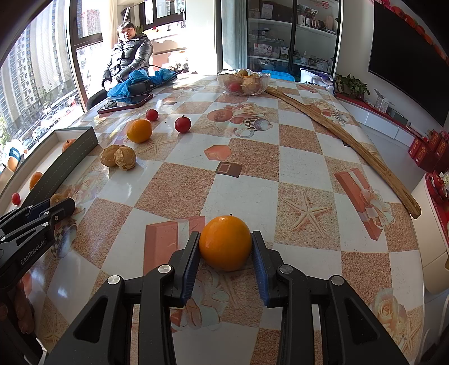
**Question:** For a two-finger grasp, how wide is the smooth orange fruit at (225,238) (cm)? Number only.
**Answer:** 3.2

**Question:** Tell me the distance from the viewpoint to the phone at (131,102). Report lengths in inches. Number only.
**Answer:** 13.5

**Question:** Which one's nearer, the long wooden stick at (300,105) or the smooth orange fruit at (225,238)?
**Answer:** smooth orange fruit

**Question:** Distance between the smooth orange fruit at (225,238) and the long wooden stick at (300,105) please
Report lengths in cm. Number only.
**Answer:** 31.4

